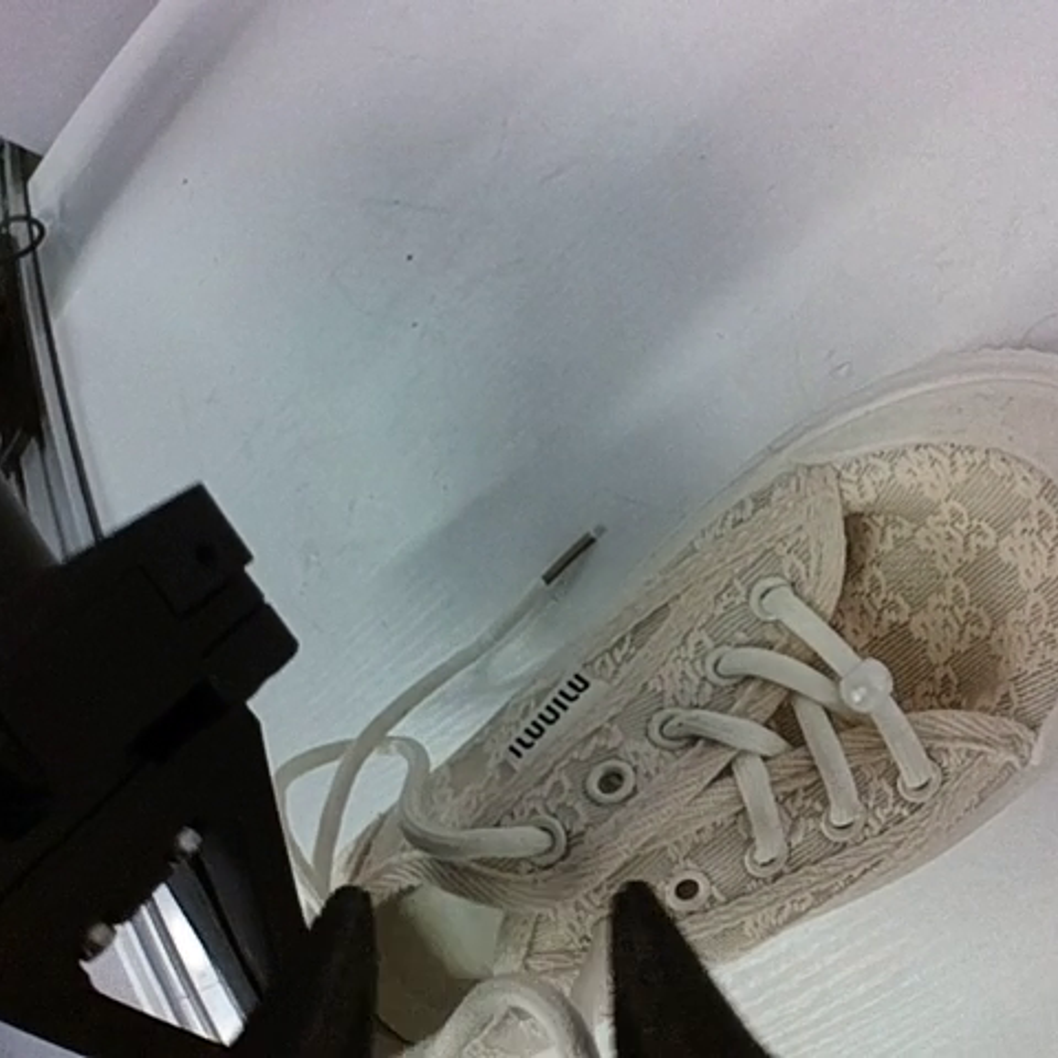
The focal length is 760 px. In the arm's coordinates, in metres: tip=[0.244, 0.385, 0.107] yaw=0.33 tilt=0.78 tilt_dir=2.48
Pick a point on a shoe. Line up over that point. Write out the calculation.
Shoe: at (911, 605)
Spot straight below the gripper: (604, 851)
Offset right in the image ≈ 0.054 m
Offset up in the image ≈ 0.043 m
Image right, in the arm's axes = (cos(yaw), sin(yaw)) = (cos(0.33), sin(0.33)) = (0.946, 0.324)
Image up, in the arm's axes = (-sin(yaw), cos(yaw)) = (-0.324, 0.946)
Move = offset right × image right + offset up × image up = 0.054 × (0.946, 0.324) + 0.043 × (-0.324, 0.946) = (0.037, 0.058) m
Goal = tip + move = (0.244, 0.385) + (0.037, 0.058) = (0.281, 0.443) m
Length of the move = √(0.037² + 0.058²) = 0.069 m
Lined up to begin with (within 0.02 m)? 0.069 ≥ 0.02, so no
